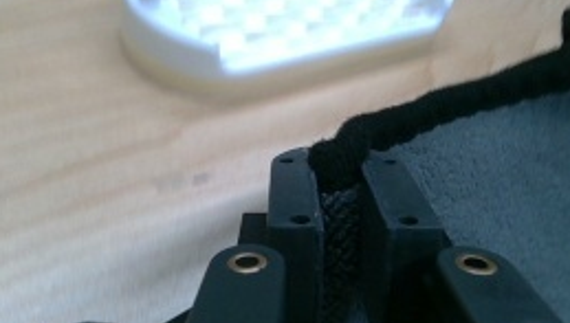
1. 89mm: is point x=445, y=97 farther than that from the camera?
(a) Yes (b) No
a
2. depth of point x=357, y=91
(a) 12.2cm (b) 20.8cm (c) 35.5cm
b
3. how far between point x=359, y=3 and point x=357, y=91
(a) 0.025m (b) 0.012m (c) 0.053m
c
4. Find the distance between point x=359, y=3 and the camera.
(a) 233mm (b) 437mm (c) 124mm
a
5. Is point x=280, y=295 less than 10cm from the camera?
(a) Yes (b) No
a
